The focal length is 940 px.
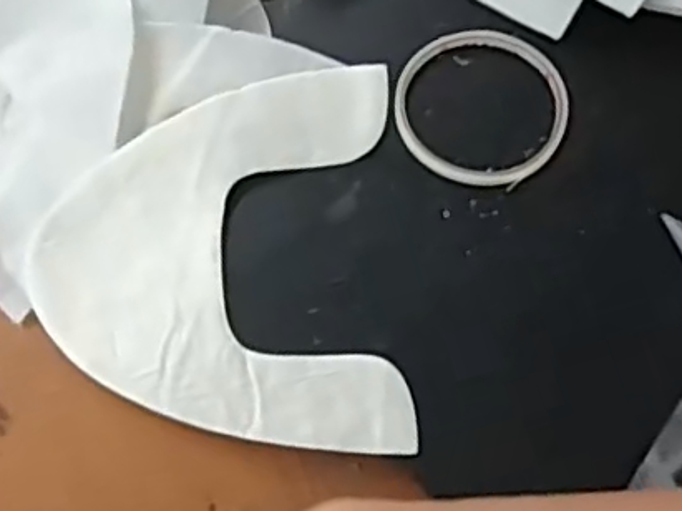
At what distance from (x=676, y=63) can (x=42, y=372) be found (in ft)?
1.109

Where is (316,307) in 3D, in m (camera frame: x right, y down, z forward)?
(-0.011, 0.023, 0.421)

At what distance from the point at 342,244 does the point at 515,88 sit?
12.2cm

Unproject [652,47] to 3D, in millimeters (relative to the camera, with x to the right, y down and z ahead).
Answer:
(154, -103, 465)

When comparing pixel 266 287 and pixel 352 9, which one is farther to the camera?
pixel 352 9

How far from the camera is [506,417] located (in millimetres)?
403

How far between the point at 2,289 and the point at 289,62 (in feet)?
0.575

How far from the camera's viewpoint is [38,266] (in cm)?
43.4

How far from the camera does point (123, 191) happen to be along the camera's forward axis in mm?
435

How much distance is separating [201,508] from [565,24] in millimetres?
294

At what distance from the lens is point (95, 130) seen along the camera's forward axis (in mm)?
442

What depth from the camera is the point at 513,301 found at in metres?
0.426

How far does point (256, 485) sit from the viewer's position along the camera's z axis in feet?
1.340

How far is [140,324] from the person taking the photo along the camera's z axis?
422mm

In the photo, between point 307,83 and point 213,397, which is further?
point 307,83

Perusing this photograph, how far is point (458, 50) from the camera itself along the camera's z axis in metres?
0.476

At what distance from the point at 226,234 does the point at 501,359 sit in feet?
0.448

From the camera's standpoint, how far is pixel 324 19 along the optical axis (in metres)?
0.482

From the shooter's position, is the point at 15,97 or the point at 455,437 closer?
the point at 455,437

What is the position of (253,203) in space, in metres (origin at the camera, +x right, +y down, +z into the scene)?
(-0.041, -0.025, 0.440)

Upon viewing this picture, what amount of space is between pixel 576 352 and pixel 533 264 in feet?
0.148
